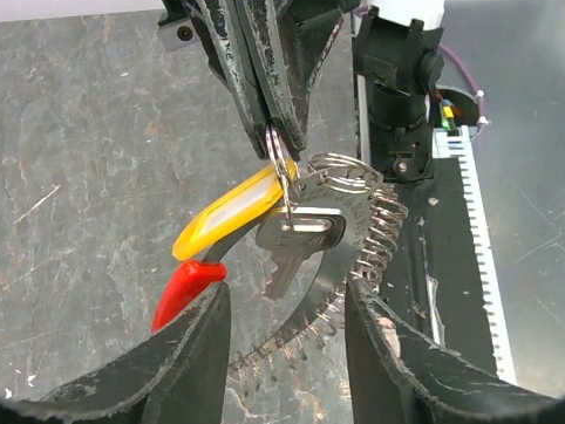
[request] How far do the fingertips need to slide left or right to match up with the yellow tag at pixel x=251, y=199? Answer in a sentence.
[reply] In the left-right direction, the yellow tag at pixel x=251, y=199 is displaced from the claw by 0.9 centimeters to the left.
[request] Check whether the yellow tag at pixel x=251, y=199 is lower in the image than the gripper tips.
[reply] No.
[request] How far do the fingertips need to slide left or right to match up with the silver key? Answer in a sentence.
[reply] In the left-right direction, the silver key is displaced from the claw by 0.3 centimeters to the right.
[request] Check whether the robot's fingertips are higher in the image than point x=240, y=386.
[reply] Yes.
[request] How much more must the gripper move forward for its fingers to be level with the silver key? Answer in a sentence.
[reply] Looking down the gripper's axis, the fingertips are behind the silver key by 0.8 centimeters.
